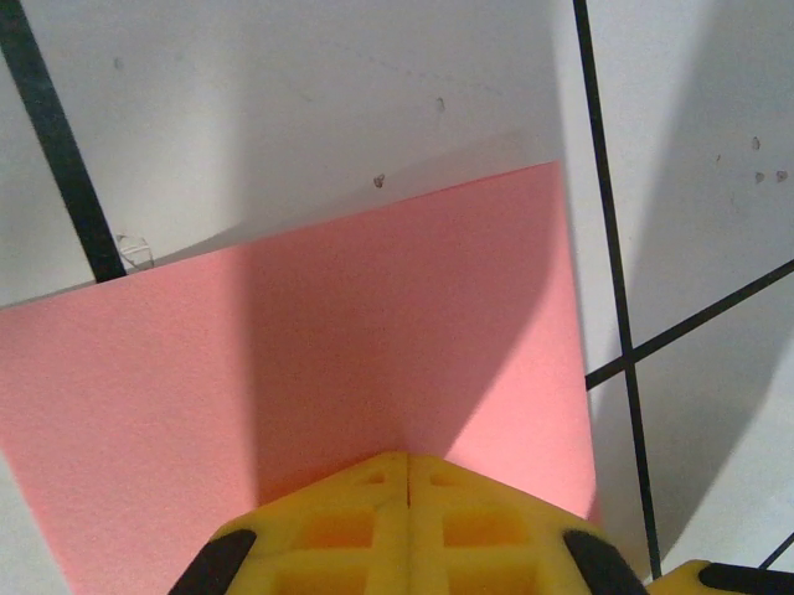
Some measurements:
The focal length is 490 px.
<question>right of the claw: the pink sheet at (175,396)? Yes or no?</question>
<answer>no</answer>
